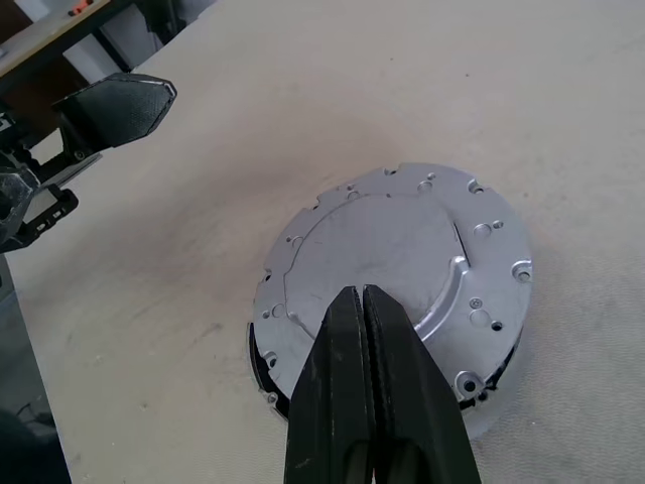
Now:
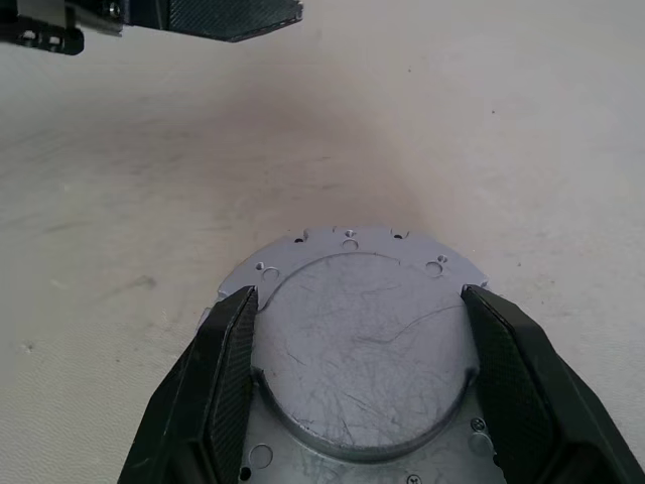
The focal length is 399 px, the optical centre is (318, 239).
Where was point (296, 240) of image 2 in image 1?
moved
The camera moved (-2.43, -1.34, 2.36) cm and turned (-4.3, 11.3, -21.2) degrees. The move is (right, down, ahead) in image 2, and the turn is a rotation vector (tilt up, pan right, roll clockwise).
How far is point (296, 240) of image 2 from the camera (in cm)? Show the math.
In image 1: it moved, so can't triangulate
Depth by eye ≈ 12.4 cm
